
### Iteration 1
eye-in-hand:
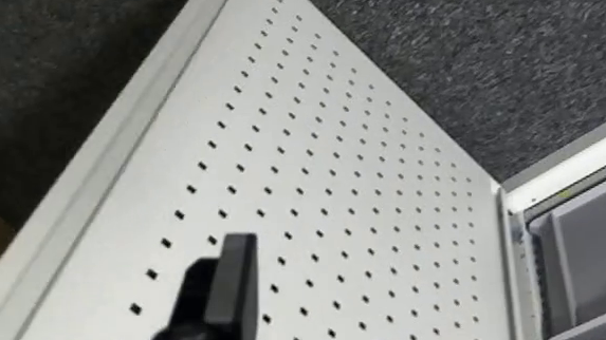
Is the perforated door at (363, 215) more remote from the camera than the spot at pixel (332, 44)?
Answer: no
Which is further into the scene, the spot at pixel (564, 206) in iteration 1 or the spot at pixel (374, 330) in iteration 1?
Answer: the spot at pixel (564, 206) in iteration 1

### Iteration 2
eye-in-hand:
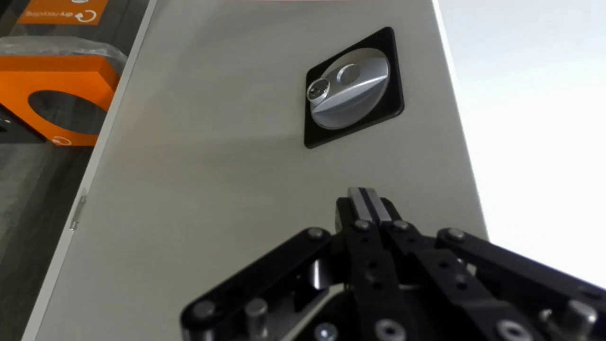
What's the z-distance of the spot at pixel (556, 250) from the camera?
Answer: approximately 51.3 cm
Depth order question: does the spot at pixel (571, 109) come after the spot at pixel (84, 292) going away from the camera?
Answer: yes
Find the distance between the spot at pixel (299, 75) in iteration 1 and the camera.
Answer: approximately 95.3 cm

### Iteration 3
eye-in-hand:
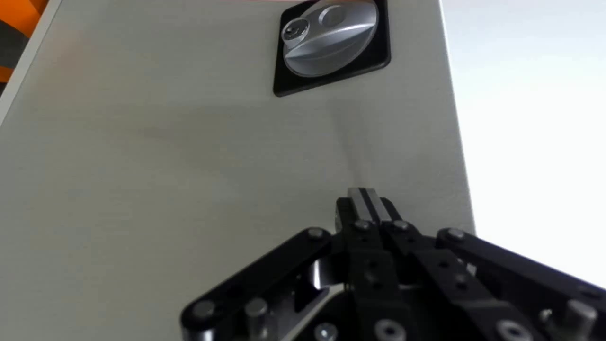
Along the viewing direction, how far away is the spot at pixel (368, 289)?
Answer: approximately 8.5 cm

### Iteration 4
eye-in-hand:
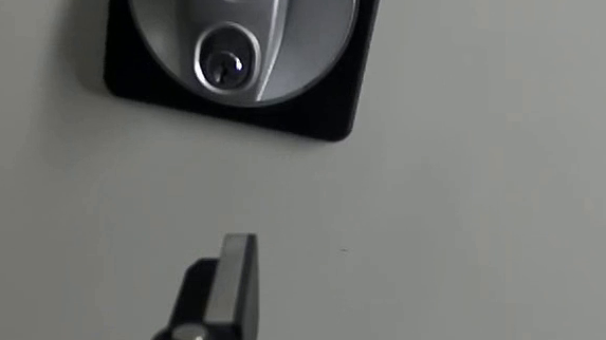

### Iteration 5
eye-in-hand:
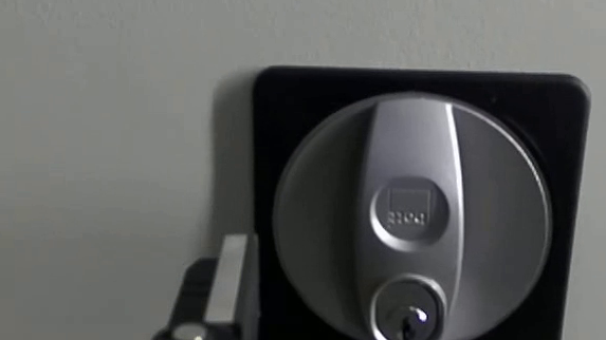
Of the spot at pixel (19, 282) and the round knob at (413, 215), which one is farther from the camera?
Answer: the spot at pixel (19, 282)
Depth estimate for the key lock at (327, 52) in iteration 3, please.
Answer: approximately 23.7 cm

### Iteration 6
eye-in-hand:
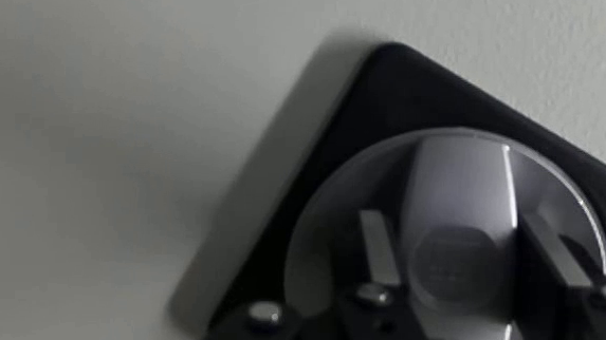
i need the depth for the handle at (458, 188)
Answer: approximately 16.4 cm
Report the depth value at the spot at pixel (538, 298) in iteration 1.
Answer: approximately 108.9 cm
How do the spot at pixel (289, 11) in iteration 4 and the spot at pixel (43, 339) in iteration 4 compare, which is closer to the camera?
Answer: the spot at pixel (289, 11) in iteration 4
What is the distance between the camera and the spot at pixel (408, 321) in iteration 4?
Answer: approximately 27.5 cm
